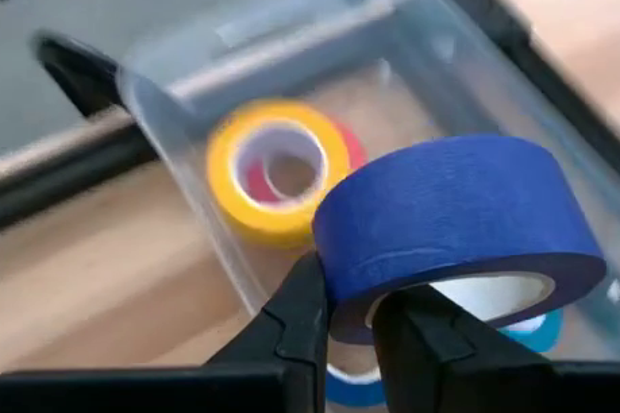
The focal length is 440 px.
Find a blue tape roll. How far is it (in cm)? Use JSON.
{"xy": [455, 209], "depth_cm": 8.0}
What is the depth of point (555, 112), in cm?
26.8
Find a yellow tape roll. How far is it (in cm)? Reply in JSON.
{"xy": [272, 127], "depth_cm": 20.2}
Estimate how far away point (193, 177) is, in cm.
23.6
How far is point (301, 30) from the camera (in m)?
0.209
